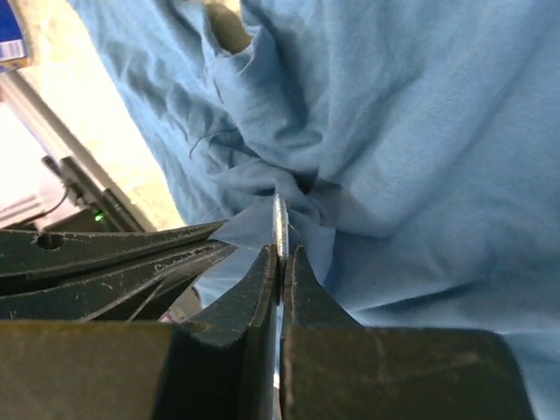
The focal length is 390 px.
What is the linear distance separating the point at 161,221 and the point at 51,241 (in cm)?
21.6

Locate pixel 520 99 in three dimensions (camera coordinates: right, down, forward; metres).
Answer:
(0.074, -0.034, 0.115)

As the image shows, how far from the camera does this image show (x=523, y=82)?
110 mm

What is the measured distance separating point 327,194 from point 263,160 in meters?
0.041

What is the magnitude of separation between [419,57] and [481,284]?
0.085 meters

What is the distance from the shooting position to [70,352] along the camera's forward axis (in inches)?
1.32

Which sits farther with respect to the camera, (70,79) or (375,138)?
(70,79)

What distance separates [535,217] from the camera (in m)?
0.129

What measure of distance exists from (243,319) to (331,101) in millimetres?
91

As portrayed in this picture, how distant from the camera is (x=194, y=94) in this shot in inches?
9.43

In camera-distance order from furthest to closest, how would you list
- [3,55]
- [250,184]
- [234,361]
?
[3,55] > [250,184] > [234,361]

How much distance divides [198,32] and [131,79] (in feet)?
0.282

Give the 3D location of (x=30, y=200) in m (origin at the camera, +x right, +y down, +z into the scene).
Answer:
(-0.467, -0.018, 0.743)

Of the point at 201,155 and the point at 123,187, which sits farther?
the point at 123,187

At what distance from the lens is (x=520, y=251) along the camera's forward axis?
0.135 m

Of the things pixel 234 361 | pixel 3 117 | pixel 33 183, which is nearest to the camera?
pixel 234 361

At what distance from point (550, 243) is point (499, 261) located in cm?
1.8

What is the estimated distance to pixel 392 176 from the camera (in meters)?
0.137

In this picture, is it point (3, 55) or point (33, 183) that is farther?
point (33, 183)

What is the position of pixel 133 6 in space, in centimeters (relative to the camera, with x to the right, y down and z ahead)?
(-8.3, -11.5, 22.1)

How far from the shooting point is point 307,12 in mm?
158

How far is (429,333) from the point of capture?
3.3 cm

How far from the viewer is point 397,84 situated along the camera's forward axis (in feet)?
0.446
